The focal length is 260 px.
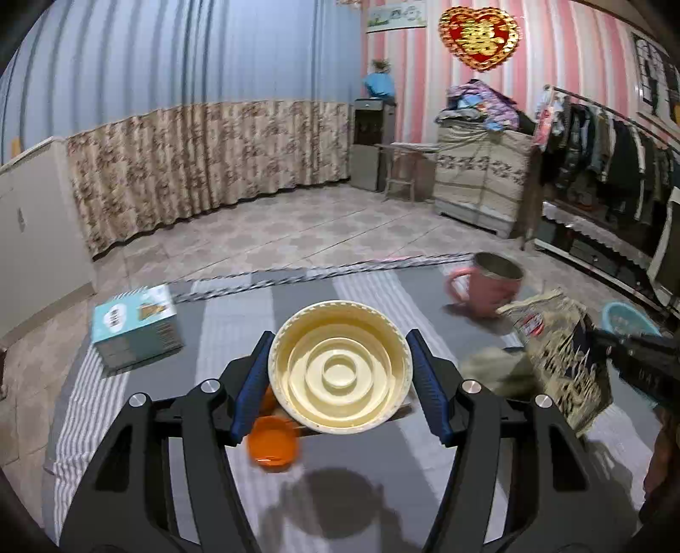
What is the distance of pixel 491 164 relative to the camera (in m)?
1.650

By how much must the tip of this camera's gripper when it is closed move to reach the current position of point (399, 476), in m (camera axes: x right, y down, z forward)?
(0.045, 0.120, 0.019)

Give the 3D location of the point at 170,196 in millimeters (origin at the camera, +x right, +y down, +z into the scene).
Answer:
(-1331, -585, 1693)

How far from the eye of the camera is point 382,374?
0.103 m

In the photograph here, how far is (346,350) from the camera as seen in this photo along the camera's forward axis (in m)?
0.111

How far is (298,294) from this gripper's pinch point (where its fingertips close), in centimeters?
21.6

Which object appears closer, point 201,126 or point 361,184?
point 201,126

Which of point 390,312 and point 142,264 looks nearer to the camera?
point 390,312

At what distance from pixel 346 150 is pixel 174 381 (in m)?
2.992

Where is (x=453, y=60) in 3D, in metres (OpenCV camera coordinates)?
(1.108, -2.054, 1.759)

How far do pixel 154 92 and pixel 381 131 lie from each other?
2156 millimetres

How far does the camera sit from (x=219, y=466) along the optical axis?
0.136 feet

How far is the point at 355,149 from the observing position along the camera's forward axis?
2672 mm

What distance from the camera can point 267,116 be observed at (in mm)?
2030

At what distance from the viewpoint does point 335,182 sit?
2992 millimetres

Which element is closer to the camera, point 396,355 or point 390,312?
point 396,355

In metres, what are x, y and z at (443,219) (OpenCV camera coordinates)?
(0.881, -0.438, 2.084)

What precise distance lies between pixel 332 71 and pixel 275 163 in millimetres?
1213

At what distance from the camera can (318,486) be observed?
14.3cm

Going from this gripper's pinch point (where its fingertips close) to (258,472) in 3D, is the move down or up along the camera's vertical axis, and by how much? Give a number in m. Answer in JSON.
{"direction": "down", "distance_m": 0.117}

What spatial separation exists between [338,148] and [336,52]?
1164 mm

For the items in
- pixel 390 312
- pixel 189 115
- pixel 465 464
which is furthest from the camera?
pixel 189 115

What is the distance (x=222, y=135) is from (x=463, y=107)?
6.457ft

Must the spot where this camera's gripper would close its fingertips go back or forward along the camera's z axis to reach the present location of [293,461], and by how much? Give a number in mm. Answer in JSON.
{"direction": "forward", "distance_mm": 29}

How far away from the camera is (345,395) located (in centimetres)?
9.8

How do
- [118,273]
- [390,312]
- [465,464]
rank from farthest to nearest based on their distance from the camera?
1. [118,273]
2. [390,312]
3. [465,464]

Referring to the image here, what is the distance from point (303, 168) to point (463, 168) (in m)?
1.577
